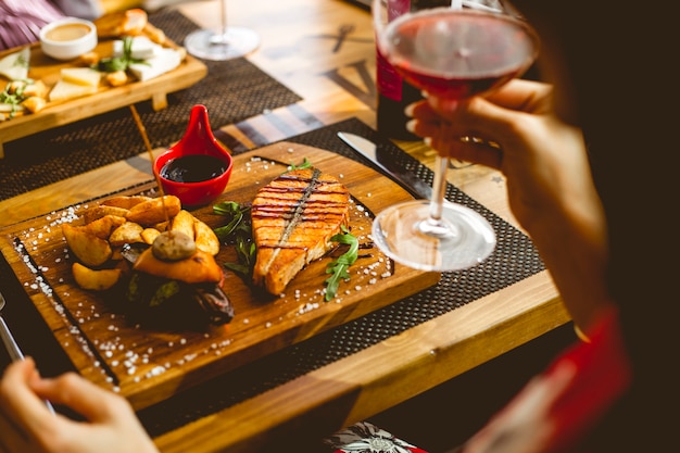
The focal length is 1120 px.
Question: what's the real distance the silver knife seen at <388, 166> to the surface at <567, 136>
Answer in cm. Roughly is fine. Answer in JSON.
Answer: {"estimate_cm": 29}

Question: Where along the depth axis is the white ceramic cup, counting from the camera? Answer in cm. Roughly is fine. Answer in JSON.
Answer: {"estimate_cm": 141}

Question: What's the depth of the wooden skewer in this frame? Answer in cm. Roughly is fine. Answer in JSON.
Answer: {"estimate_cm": 94}

Question: Please tell me the depth of the silver knife seen at <388, 166> as seen from the camera. Answer in cm. Roughly is fine. Answer in JSON.
Answer: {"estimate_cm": 117}

